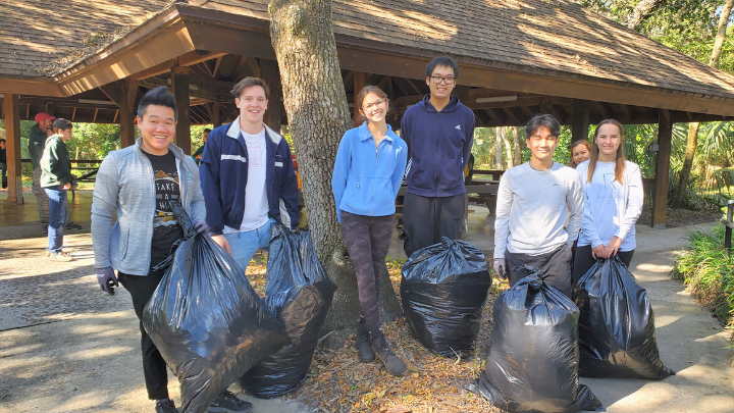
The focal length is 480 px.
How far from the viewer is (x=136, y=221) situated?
7.43 feet

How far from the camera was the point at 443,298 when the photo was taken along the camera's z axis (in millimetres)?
2928

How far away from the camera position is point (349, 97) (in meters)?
11.0

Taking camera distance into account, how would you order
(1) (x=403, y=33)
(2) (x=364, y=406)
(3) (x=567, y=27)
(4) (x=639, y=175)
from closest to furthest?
(2) (x=364, y=406) → (4) (x=639, y=175) → (1) (x=403, y=33) → (3) (x=567, y=27)

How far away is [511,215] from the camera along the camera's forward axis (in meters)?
2.98

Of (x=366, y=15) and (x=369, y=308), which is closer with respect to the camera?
(x=369, y=308)

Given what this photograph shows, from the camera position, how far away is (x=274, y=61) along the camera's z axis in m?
5.45

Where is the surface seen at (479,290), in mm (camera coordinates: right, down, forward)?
(690, 512, 2961)

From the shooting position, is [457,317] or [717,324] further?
[717,324]

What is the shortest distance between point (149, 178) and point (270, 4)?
185 cm

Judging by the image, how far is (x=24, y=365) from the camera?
121 inches

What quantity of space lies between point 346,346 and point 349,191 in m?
1.10

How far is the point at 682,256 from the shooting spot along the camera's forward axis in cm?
579

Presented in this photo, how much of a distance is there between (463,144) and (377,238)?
92 cm

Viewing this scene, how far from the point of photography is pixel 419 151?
10.3 feet

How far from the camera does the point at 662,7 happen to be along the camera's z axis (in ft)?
45.6

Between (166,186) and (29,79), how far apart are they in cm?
779

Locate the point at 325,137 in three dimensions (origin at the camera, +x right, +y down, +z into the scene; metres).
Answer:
(-0.28, -0.47, 3.27)

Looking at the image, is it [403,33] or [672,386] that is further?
[403,33]

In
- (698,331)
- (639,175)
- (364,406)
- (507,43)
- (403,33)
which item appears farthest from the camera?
(507,43)

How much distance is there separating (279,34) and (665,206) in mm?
9382

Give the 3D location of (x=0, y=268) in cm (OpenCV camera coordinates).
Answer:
(-406, 69, 536)

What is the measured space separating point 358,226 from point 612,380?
6.10 ft
